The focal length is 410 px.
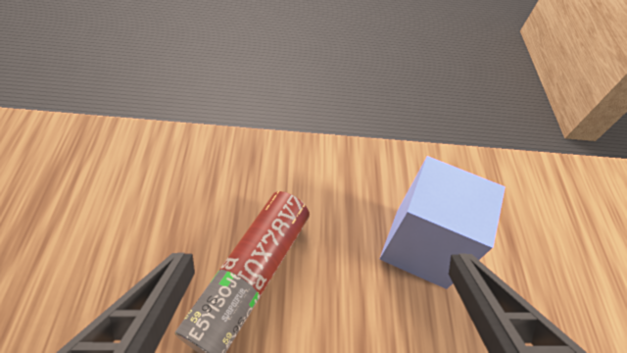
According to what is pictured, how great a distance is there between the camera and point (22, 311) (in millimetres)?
147

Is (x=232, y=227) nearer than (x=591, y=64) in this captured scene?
Yes

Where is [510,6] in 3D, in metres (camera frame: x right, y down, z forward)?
(0.928, -0.799, 1.907)

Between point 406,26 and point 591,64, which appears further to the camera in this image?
point 406,26

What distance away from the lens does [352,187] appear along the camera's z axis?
0.191 meters

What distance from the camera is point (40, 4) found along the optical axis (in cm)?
159.1

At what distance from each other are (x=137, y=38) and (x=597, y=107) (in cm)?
162.8

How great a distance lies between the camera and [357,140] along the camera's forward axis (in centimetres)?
20.8

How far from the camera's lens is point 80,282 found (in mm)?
155

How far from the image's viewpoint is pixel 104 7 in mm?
1618

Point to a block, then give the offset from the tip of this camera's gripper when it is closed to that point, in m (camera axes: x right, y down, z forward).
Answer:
[443,221], offset (0.042, -0.008, 0.032)

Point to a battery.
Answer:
[244, 276]

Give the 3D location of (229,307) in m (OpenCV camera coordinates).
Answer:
(-0.028, 0.044, 0.138)

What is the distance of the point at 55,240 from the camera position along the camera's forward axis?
0.535ft

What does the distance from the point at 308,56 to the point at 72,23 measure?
2.981ft

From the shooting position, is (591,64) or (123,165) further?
(591,64)

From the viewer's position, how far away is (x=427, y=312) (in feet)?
0.529

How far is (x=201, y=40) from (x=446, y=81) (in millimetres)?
957

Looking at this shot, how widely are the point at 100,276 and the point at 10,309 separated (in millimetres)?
31
